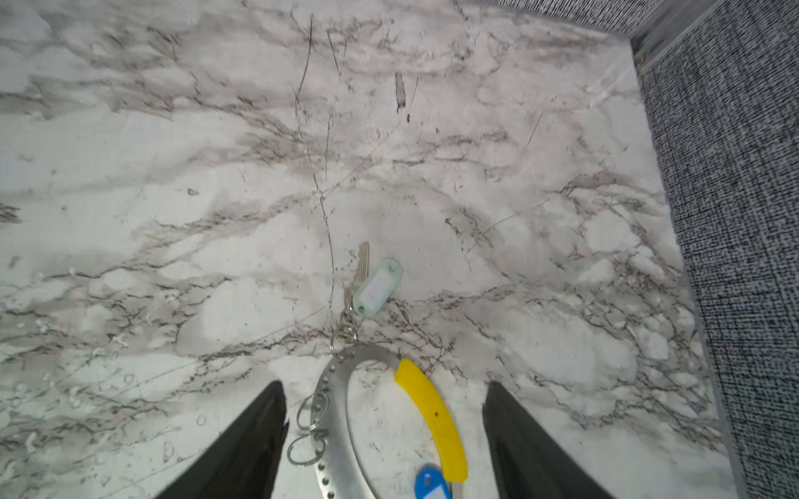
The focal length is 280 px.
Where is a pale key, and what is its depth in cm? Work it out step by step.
Position in the image: (361, 268)
Edges: (348, 309), (369, 244)
Size in pixels = √((369 − 348)² + (309 − 244)²) = 68 px
Physical size ≈ 5.1 cm
Depth = focal length × physical size / size in pixels = 280 × 5.1 / 68 = 21.0 cm
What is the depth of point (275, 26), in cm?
28.4
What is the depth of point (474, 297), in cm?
23.0
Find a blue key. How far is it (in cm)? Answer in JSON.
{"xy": [430, 483], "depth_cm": 18.7}
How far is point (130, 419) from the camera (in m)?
0.17
